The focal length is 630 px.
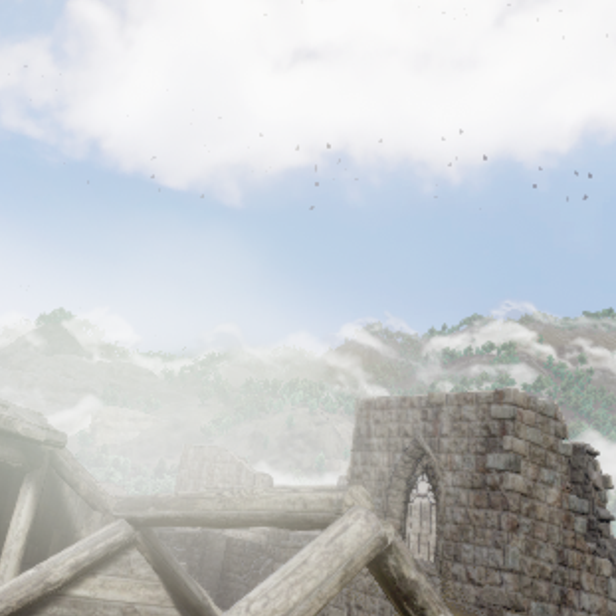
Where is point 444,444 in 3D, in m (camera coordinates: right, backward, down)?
(3.45, -18.51, 3.54)

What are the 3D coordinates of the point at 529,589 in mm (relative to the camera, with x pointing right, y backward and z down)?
(4750, -16286, 6155)

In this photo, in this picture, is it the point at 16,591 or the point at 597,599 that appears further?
the point at 597,599

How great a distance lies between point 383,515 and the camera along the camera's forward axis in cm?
1957

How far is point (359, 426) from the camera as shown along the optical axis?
21502 millimetres

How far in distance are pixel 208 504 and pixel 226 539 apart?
35.0 meters

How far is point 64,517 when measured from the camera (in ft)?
50.1

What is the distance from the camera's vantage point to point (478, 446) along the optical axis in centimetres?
1762

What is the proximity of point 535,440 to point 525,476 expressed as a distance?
3.11ft

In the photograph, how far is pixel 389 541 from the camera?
6.62m

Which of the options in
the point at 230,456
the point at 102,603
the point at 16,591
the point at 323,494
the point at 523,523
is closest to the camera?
the point at 323,494

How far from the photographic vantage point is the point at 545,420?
58.5ft

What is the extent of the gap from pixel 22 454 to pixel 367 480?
10963 mm

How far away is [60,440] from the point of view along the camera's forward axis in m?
13.1

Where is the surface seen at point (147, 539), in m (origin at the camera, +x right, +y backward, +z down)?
(-2.51, -9.93, 3.45)

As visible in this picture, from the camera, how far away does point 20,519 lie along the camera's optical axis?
12.6 m

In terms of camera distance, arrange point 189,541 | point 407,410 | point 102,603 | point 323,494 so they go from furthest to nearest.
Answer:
point 189,541 → point 407,410 → point 102,603 → point 323,494

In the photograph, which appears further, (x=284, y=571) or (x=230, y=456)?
(x=230, y=456)

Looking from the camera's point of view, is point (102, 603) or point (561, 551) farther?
point (561, 551)

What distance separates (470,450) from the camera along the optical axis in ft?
58.3

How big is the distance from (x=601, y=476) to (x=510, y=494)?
6249 millimetres

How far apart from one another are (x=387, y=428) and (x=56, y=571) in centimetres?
1298

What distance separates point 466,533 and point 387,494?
289 centimetres
